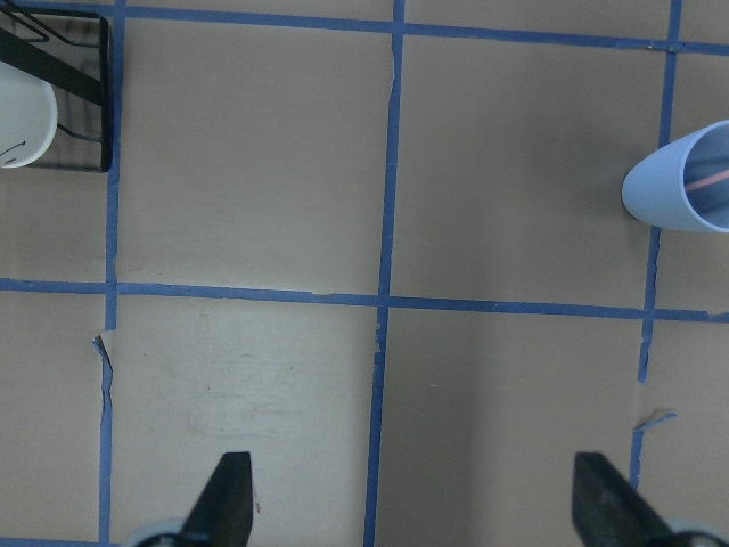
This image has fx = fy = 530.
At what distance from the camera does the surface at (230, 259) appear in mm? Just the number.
473
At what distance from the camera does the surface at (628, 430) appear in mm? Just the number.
488
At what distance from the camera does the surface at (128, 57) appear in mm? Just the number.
460
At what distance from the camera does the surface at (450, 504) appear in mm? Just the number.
490
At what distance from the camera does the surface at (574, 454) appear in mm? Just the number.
489
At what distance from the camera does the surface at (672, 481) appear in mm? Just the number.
492
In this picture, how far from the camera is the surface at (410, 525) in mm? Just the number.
491
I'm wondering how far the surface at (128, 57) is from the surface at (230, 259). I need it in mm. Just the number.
196
